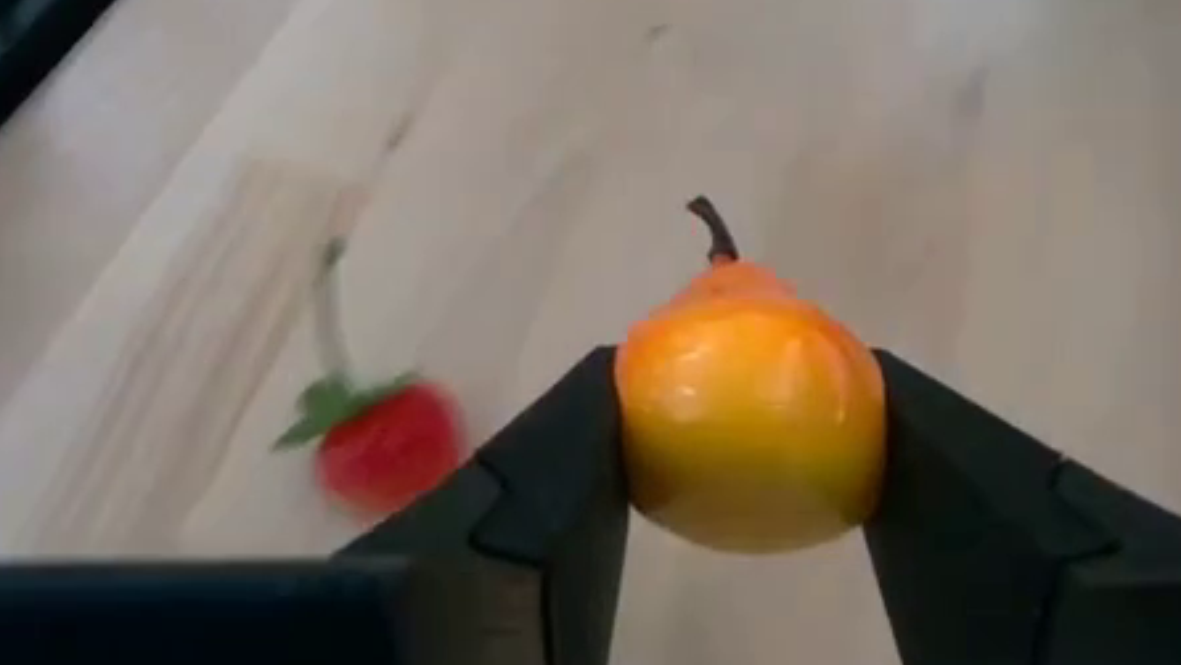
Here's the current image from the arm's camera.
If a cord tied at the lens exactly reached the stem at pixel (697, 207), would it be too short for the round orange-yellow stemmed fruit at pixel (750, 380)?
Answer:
no
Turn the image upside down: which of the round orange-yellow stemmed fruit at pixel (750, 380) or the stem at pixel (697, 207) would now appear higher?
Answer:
the round orange-yellow stemmed fruit
